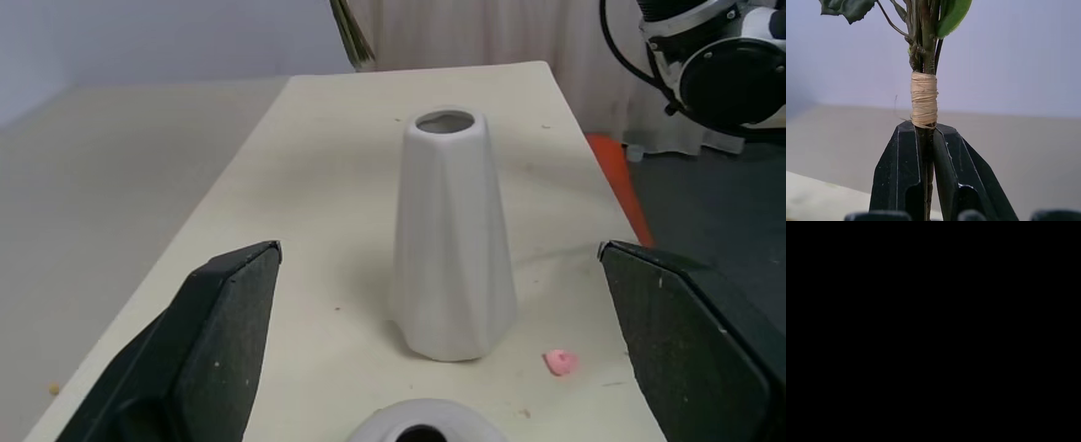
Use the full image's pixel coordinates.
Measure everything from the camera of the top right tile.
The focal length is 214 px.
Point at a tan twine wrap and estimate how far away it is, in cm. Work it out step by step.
Position in the image: (923, 99)
Endpoints: (924, 73), (924, 128)
Span in pixels = 128 - 73 = 55 px
Physical span: about 2.3 cm
Depth = focal length * physical span / span in pixels = 214 * 2.3 / 55 = 8.9 cm
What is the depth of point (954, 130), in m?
0.08
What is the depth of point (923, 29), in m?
0.09
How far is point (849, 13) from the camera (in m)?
0.11
